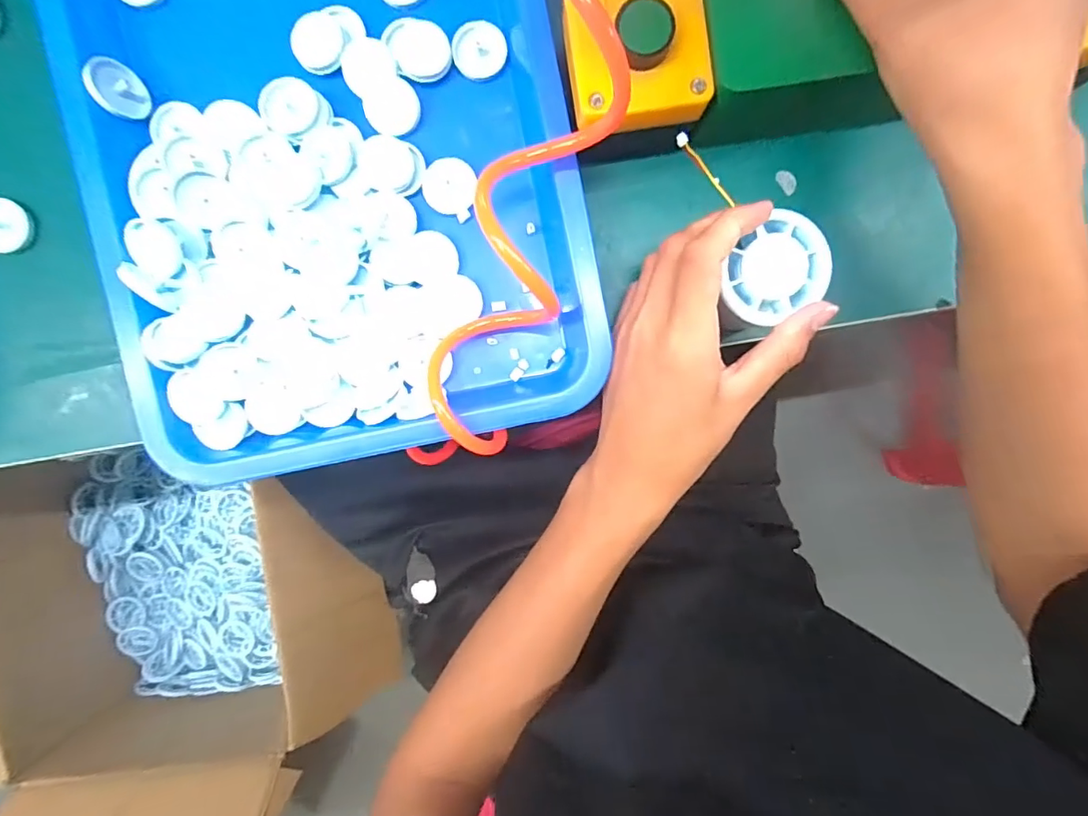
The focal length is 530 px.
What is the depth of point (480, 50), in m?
0.306
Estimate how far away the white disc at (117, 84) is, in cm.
29.7
